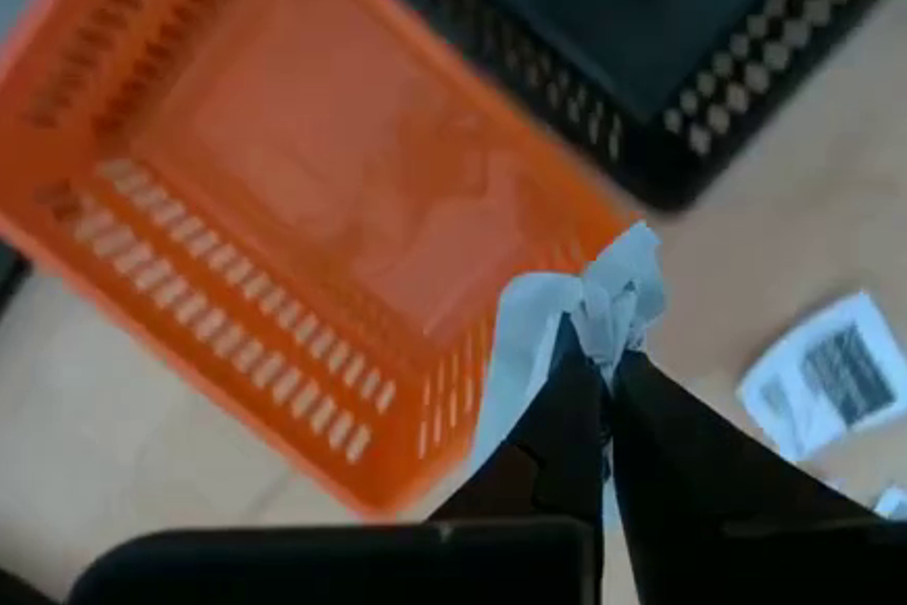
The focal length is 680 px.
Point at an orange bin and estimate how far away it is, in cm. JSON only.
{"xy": [234, 149], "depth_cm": 21.8}
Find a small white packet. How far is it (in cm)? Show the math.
Position in the image: (828, 386)
Opposite edges: (757, 422), (895, 344)
Apparent size = √((895 - 757)² + (422 - 344)²) = 159 px
True size ≈ 5.4 cm
Distance from the camera = focal length · true size / apparent size = 680 · 5.4 / 159 = 23.1 cm
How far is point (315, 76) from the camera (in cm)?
21.0
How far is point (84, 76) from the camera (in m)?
0.18
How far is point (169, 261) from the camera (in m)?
0.20
